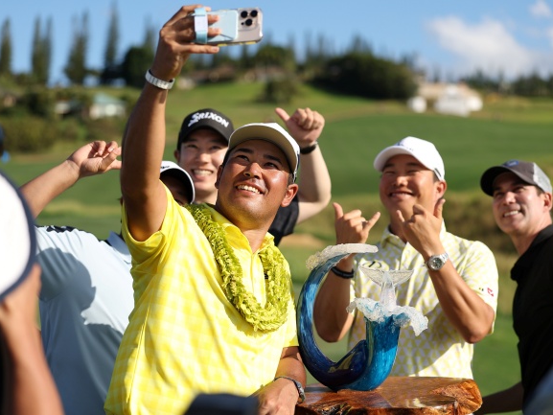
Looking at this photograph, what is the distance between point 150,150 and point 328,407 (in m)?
1.04

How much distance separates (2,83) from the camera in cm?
6254

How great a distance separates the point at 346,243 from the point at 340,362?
1.56ft

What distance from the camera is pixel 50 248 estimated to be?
3176mm

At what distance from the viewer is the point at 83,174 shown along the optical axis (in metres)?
3.23

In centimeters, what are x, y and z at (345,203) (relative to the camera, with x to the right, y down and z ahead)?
(215, -12, 2398)

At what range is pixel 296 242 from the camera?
57.5 feet

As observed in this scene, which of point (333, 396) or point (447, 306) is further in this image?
point (447, 306)

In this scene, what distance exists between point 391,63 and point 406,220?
77.9 metres

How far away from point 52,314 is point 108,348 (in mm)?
278

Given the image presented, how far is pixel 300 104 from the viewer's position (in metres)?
60.6

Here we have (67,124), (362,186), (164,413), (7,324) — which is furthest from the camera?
(67,124)

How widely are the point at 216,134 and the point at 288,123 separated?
0.45 metres

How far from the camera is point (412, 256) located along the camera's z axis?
380 cm

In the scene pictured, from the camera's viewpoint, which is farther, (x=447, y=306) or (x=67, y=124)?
(x=67, y=124)

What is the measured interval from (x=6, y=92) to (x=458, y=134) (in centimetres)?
3470

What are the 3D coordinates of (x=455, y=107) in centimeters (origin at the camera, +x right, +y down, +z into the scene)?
(1786, -993, 7659)

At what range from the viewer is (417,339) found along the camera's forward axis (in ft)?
11.7

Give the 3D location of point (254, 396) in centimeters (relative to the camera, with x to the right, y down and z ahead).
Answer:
(-7, 62, 254)

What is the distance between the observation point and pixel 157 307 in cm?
249

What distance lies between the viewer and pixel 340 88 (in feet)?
243

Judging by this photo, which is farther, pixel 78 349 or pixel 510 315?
pixel 510 315

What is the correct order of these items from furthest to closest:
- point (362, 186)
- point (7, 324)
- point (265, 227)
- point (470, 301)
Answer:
point (362, 186)
point (470, 301)
point (265, 227)
point (7, 324)
